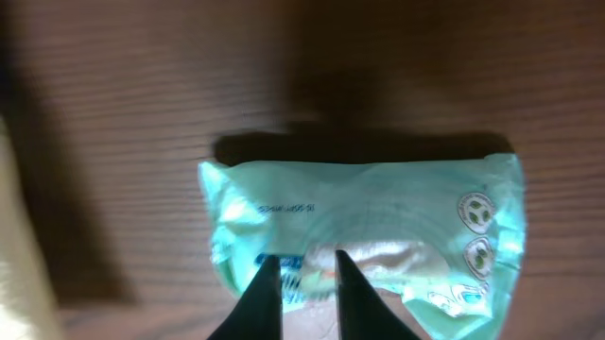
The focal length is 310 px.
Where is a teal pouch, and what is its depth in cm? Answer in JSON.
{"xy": [423, 218], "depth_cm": 10.1}
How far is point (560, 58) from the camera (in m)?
0.111
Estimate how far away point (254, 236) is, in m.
0.105
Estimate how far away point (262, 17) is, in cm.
11.3
